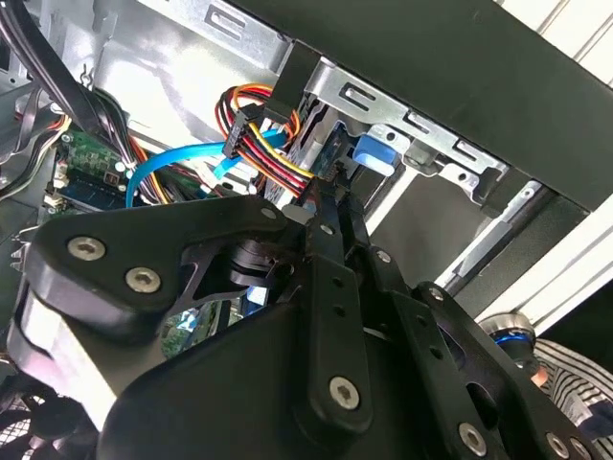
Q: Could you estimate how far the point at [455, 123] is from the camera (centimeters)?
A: 12.8
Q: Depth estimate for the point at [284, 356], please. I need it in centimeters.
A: 7.4
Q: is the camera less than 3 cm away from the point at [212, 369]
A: Nope
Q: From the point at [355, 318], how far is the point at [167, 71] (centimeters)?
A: 26.6
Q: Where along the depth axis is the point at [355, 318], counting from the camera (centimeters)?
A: 8.1
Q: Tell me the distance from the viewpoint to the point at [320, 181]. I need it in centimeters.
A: 14.7
